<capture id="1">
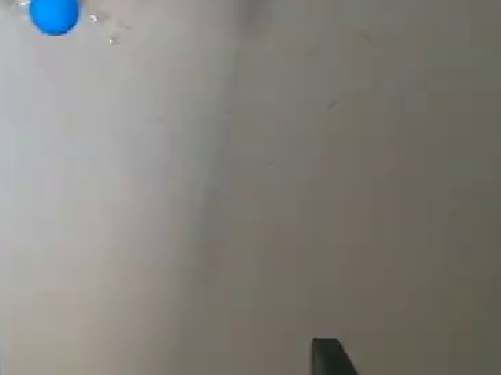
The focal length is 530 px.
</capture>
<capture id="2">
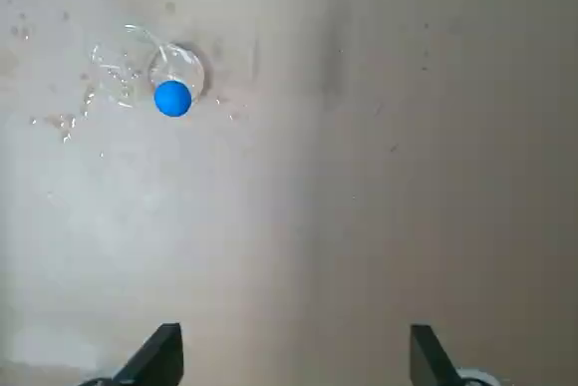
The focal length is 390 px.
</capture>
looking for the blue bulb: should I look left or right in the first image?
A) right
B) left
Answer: B) left
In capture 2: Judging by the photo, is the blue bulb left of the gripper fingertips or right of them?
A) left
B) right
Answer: A) left
